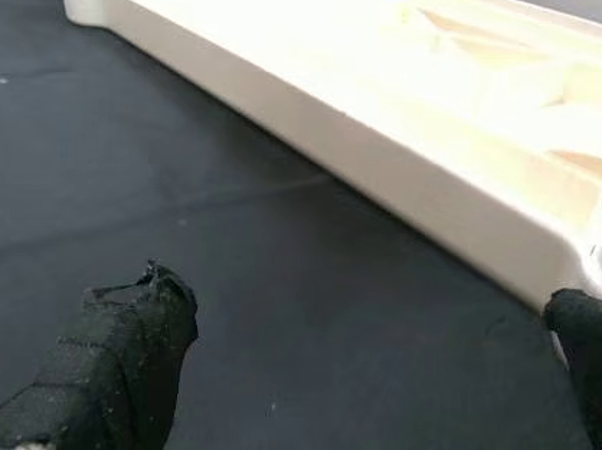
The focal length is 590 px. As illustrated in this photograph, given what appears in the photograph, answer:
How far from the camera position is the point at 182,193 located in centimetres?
26.0

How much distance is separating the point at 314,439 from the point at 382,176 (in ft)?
0.441

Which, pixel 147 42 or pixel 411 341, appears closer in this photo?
pixel 411 341

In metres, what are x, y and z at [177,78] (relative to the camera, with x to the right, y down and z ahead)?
(-0.078, -0.094, 0.382)

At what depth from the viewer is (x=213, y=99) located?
1.163 ft

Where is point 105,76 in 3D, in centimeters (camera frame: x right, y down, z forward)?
(-12.1, -9.3, 37.6)

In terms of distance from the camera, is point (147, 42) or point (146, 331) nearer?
point (146, 331)

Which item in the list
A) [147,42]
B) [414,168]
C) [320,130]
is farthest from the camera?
[147,42]

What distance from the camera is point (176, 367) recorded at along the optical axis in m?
0.092

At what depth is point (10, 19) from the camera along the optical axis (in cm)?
47.4

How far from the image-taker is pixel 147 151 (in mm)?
292

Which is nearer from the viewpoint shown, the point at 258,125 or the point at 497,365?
the point at 497,365

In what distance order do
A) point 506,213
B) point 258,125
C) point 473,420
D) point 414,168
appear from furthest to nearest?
point 258,125
point 414,168
point 506,213
point 473,420

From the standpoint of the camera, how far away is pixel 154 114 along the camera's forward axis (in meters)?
0.330

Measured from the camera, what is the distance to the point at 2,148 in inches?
11.26

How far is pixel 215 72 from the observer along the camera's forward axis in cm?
35.1

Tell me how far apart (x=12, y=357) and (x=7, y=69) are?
26.1cm

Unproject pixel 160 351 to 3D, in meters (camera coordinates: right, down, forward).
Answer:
(-0.020, 0.018, 0.085)

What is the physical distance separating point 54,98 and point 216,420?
251 millimetres

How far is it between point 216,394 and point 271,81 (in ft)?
0.620

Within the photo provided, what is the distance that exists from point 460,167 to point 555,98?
0.184 metres

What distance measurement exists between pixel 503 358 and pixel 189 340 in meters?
0.118

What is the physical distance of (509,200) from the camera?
219mm
